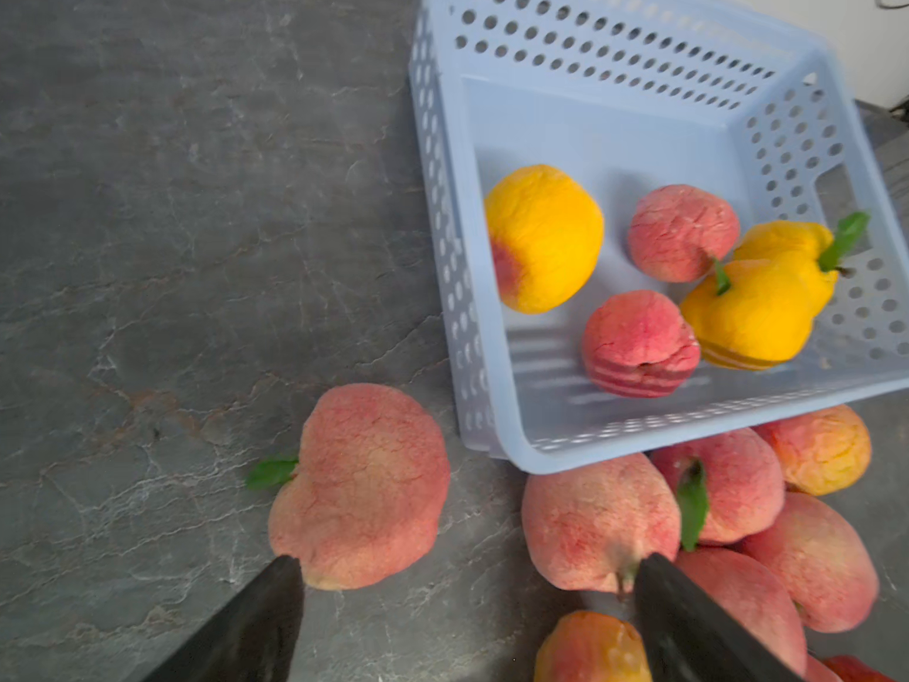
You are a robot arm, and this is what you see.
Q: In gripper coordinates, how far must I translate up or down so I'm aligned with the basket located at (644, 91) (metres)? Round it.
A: 0.12 up
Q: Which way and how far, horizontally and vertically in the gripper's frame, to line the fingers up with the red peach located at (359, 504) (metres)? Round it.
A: 0.04 to the left, 0.02 down
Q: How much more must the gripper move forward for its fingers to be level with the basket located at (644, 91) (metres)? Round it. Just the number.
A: 0.31
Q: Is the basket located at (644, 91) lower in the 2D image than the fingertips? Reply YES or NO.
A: NO
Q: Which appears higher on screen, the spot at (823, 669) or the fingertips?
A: the fingertips
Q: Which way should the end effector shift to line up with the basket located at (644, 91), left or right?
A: right
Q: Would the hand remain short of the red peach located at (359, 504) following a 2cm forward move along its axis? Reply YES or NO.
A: YES
